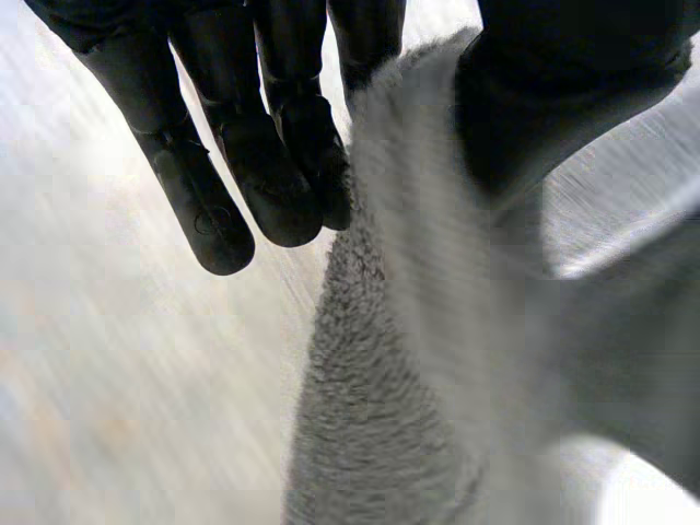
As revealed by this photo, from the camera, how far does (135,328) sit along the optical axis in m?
0.486

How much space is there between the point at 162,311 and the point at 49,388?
132 mm

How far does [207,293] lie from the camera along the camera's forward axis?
52.8cm

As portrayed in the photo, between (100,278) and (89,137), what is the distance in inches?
7.43

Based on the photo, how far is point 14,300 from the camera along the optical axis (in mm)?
453

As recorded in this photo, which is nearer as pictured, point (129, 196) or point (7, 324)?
point (7, 324)

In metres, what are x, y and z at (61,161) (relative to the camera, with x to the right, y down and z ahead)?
(-0.351, -0.127, 0.516)

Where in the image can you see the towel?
[393,384]

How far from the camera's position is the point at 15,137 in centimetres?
50.7

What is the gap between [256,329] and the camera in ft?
1.752

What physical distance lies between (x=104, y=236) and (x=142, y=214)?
51 millimetres

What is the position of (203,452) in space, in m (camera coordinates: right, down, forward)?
(-0.161, 0.204, 0.468)

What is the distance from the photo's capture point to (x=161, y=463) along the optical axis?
1.478 feet

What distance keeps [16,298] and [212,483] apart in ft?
0.949

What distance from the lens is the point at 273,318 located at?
54.7 centimetres

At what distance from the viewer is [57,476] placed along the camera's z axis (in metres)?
0.417

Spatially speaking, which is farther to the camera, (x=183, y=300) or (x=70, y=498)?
(x=183, y=300)
